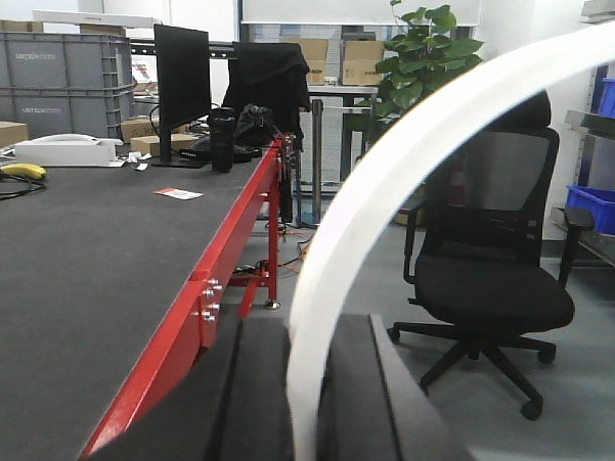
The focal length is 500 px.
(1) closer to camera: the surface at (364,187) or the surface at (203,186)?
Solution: The surface at (364,187).
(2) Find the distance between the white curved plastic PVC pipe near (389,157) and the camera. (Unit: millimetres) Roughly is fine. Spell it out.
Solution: Eighty-eight millimetres.
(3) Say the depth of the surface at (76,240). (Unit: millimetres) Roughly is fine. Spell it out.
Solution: One thousand sixty-nine millimetres.
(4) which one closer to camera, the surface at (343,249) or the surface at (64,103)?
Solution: The surface at (343,249).
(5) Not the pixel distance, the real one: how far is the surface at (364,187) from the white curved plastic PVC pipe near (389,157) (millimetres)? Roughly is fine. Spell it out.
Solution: Seven millimetres.
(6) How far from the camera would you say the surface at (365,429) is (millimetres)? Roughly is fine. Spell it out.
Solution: Seventy-seven millimetres.
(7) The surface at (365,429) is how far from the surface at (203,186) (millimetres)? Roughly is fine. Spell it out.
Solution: One thousand four hundred seventy-six millimetres.
